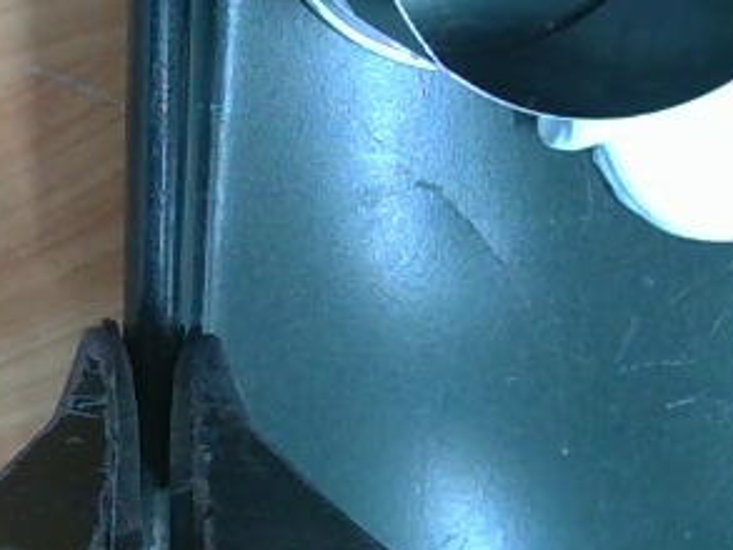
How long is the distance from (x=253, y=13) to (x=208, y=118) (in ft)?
0.051

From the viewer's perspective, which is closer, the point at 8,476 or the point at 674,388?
the point at 8,476

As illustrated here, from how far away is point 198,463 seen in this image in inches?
3.82

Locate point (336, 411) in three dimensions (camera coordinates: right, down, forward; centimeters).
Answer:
(-0.6, 2.2, 17.5)

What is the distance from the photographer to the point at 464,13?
0.148 meters

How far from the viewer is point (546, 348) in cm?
18.4

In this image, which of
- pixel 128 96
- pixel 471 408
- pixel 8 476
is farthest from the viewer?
pixel 471 408

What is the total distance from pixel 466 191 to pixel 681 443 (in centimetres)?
6.7

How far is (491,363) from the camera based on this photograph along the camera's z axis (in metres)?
0.181

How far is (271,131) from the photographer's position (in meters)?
0.152

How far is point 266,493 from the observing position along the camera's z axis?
0.301ft

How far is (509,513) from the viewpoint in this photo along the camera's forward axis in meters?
0.194

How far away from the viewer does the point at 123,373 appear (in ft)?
0.401

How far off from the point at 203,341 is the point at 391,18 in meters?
0.046

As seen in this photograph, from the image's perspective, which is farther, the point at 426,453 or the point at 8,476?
the point at 426,453

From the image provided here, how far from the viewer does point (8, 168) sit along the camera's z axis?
144 mm

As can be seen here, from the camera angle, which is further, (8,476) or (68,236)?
(68,236)

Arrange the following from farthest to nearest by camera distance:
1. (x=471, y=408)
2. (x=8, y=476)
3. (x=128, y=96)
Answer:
(x=471, y=408) > (x=128, y=96) > (x=8, y=476)

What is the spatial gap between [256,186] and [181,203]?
14mm

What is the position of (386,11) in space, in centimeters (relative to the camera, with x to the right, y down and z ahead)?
(0.2, -3.1, 12.9)

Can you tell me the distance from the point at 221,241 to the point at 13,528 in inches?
3.16

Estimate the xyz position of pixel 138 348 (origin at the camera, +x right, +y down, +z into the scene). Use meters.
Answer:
(-0.029, 0.009, 0.134)

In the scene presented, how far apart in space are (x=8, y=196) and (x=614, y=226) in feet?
0.308
